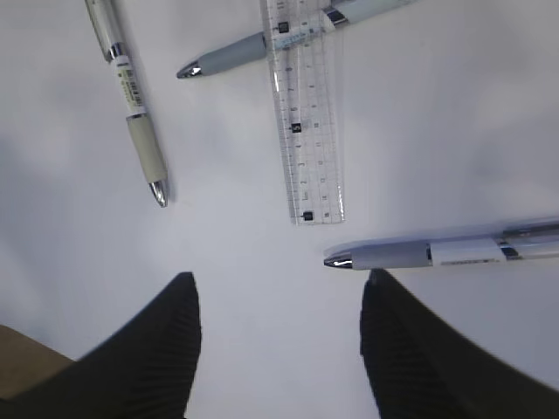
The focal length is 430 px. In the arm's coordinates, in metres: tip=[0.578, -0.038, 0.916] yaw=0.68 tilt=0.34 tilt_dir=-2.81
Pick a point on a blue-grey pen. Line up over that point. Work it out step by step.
Blue-grey pen: at (530, 242)
Spot straight below the gripper: (342, 174)
Offset right in the image ≈ 0.091 m
Offset up in the image ≈ -0.023 m
Image right, in the arm's axes = (cos(yaw), sin(yaw)) = (cos(0.68), sin(0.68)) = (0.778, 0.629)
Image up, in the arm's axes = (-sin(yaw), cos(yaw)) = (-0.629, 0.778)
Move = offset right × image right + offset up × image up = 0.091 × (0.778, 0.629) + (-0.023) × (-0.629, 0.778) = (0.085, 0.039) m
Goal = tip + move = (0.578, -0.038) + (0.085, 0.039) = (0.663, 0.001) m
Distance to move = √(0.085² + 0.039²) = 0.094 m
Lined up to begin with (within 0.02 m)? 0.094 ≥ 0.02, so no
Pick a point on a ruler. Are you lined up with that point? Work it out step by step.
Ruler: at (301, 89)
Spot straight below the gripper: (342, 174)
Offset right in the image ≈ -0.024 m
Offset up in the image ≈ 0.044 m
Image right, in the arm's axes = (cos(yaw), sin(yaw)) = (cos(0.68), sin(0.68)) = (0.778, 0.629)
Image up, in the arm's axes = (-sin(yaw), cos(yaw)) = (-0.629, 0.778)
Move = offset right × image right + offset up × image up = -0.024 × (0.778, 0.629) + 0.044 × (-0.629, 0.778) = (-0.046, 0.019) m
Goal = tip + move = (0.578, -0.038) + (-0.046, 0.019) = (0.532, -0.019) m
Distance to move = √((-0.046)² + 0.019²) = 0.050 m
Lined up (within 0.02 m)? 0.050 ≥ 0.02, so no
